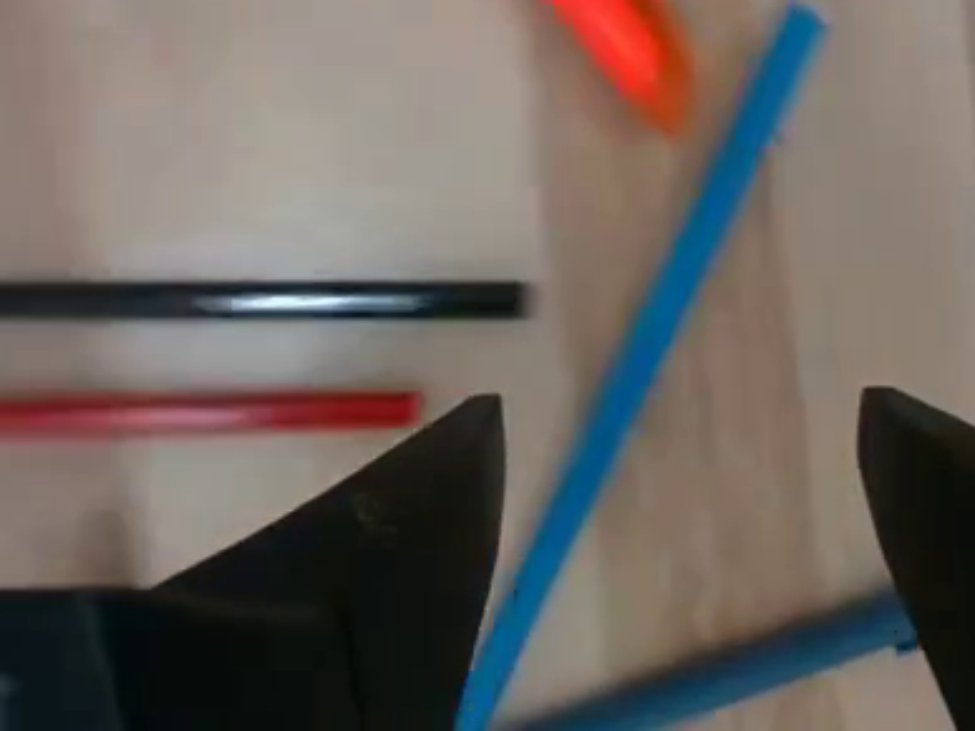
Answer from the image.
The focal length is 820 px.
The black pencil near <21, 301> lies ahead of the gripper tips, along the gripper axis, by 4.3 cm.
Relative to the end effector, the black pencil near <21, 301> falls on the left.
In the gripper frame, the blue pencil near <772, 92>'s up/down displacement from the approach line is 3.7 cm up.
The red pencil near <86, 417> is located 11.6 cm from the end effector's fingertips.
With respect to the gripper tips, the lateral displacement of the blue pencil near <772, 92> is 2.2 cm to the right.
In the pointing direction, the distance still to close between the jaws and the blue pencil near <772, 92> is 6.2 cm.
